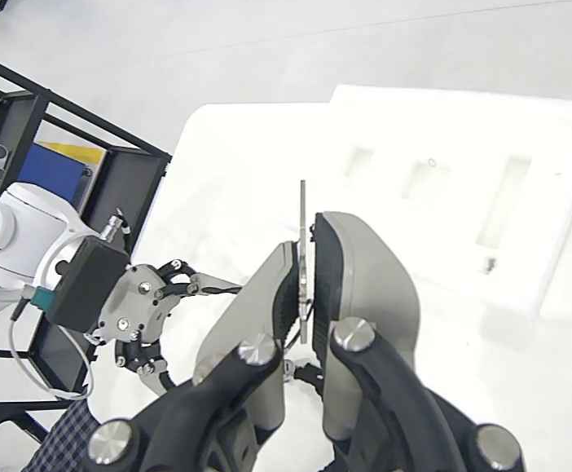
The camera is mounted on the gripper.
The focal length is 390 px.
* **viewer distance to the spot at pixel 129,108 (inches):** 94.9
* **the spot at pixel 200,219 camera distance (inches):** 26.4
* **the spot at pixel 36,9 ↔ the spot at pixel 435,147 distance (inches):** 221.4
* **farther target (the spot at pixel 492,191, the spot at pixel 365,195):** spot at pixel 365,195
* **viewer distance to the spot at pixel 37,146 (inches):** 82.7
